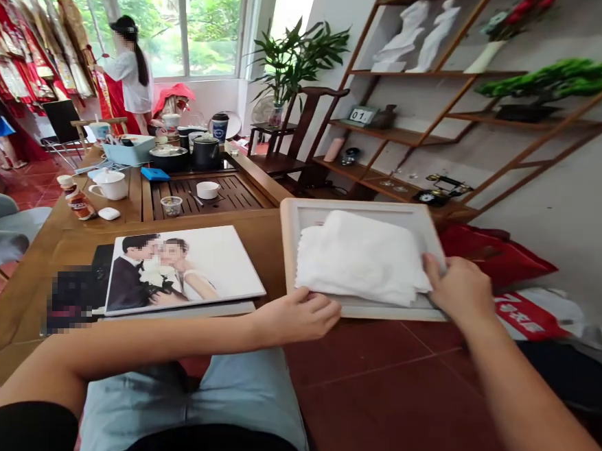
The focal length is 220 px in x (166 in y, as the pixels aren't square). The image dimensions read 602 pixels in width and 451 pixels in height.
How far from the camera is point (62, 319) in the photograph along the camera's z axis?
0.236m

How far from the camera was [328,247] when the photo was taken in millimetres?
397

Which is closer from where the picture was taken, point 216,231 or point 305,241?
point 305,241

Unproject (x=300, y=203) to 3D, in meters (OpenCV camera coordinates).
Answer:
(-0.003, -0.052, 0.443)

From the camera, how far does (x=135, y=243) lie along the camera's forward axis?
354mm

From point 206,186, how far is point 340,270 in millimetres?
546

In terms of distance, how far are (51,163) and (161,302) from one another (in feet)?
12.102

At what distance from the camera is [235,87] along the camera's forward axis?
116.44 inches

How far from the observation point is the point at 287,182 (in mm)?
2326

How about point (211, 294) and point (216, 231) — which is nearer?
point (211, 294)

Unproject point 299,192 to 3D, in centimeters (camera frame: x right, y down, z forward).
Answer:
(-2.4, -39.6, 220.8)

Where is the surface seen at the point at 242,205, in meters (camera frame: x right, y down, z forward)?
(-0.186, -0.095, 0.761)

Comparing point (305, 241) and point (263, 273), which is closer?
point (305, 241)

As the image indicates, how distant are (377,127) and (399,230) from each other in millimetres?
1503

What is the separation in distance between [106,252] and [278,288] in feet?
1.176

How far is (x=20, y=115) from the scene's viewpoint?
59.38 inches

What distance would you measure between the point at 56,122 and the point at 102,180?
2.235 meters

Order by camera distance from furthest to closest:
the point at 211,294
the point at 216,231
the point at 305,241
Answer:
1. the point at 216,231
2. the point at 305,241
3. the point at 211,294

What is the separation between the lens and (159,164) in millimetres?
862

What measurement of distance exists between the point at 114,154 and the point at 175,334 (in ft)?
3.194

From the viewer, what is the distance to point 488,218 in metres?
1.782

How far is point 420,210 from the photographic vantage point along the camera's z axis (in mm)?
557

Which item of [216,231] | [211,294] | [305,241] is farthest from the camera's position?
[216,231]
